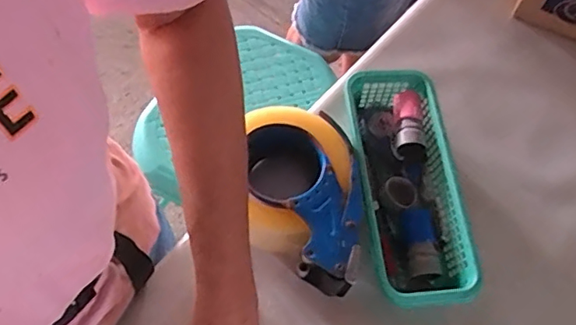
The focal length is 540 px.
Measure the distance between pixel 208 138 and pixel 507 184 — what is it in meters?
0.314

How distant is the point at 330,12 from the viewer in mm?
856

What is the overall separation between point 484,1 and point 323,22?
307mm

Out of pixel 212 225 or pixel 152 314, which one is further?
pixel 152 314

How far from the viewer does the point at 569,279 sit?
0.492 metres

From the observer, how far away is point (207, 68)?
37.2 cm

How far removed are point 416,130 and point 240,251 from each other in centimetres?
22.5

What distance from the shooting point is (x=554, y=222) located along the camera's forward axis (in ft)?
1.685

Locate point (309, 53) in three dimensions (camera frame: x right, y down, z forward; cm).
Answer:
(3.5, -17.7, 88.5)

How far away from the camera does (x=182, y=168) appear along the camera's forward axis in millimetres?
372

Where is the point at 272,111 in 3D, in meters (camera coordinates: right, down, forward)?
(-0.014, -0.048, 0.507)

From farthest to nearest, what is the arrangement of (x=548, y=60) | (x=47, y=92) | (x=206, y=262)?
(x=548, y=60), (x=206, y=262), (x=47, y=92)

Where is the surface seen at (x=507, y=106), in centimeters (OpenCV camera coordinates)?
(22.5, -5.7, 55.2)

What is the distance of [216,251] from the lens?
35.7cm

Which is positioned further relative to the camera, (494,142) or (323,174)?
(494,142)

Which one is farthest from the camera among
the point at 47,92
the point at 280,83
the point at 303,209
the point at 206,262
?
the point at 280,83

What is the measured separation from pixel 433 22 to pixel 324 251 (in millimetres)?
330

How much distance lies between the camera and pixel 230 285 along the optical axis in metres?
0.358

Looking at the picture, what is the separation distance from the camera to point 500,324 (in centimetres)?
46.1

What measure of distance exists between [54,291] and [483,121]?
16.89 inches

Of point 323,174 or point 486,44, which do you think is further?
point 486,44

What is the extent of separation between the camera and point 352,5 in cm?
81.0

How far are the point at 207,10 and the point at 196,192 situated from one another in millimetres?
122
